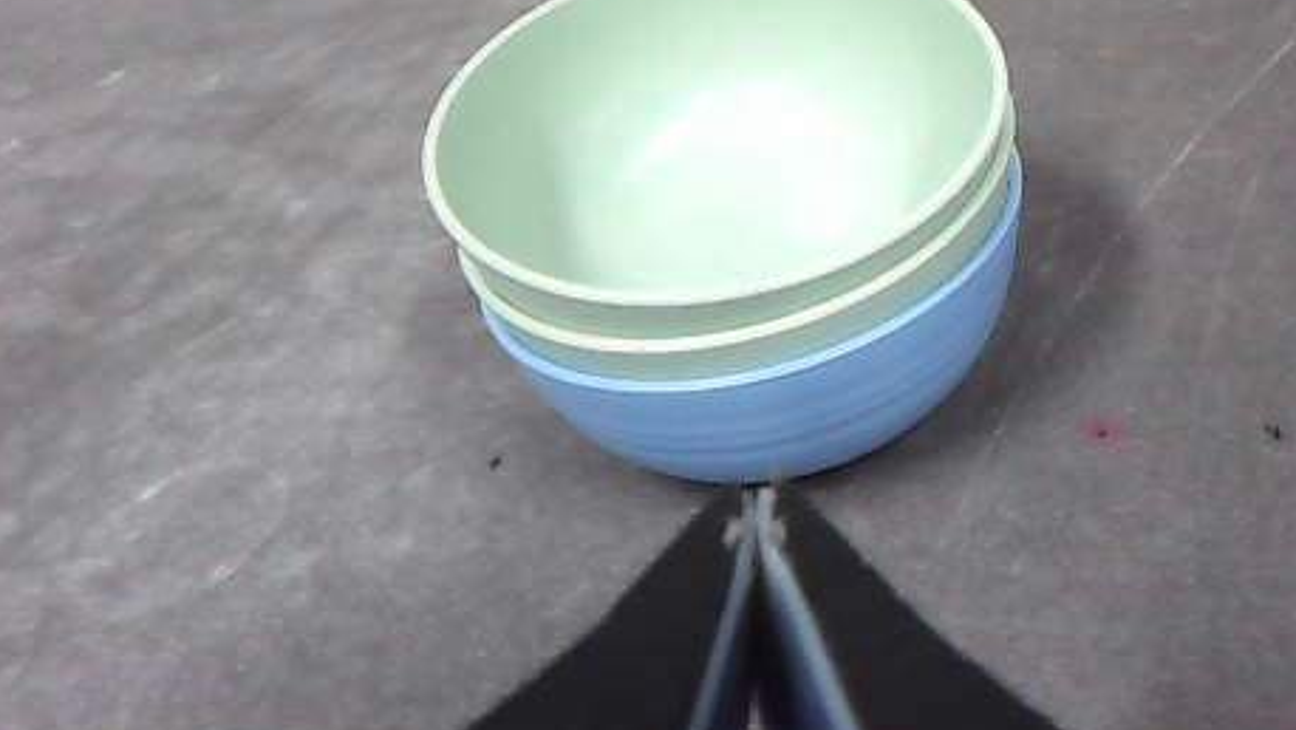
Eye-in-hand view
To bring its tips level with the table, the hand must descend 0.127m.
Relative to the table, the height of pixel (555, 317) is 0.074m.
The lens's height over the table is 0.220m.
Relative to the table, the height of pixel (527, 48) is 0.091m.
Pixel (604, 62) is 0.076m above the table.
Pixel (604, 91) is 0.067m above the table.
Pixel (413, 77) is 0.000m above the table.
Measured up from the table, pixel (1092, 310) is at 0.000m.
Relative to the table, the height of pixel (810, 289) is 0.073m.
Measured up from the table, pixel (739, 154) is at 0.037m.
